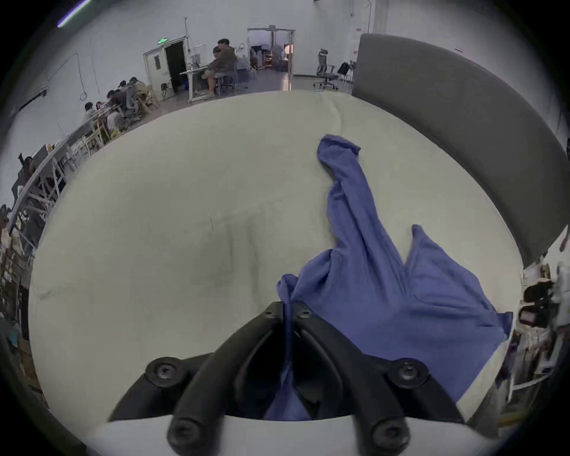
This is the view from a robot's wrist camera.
Is the point at 332,102 further away from the camera than the point at 180,326?
a. Yes b. No
Answer: a. Yes
What's the camera depth reading for the point at 310,99?
a. 68.0 cm b. 134.9 cm c. 267.7 cm
Answer: a. 68.0 cm
Measure the straight-line distance from the point at 310,99 to the point at 430,276.
a. 50.6 cm b. 29.3 cm c. 87.5 cm d. 151.3 cm
Answer: c. 87.5 cm
What is the depth value of the point at 158,146?
a. 41.1 cm b. 9.1 cm c. 19.4 cm
Answer: a. 41.1 cm
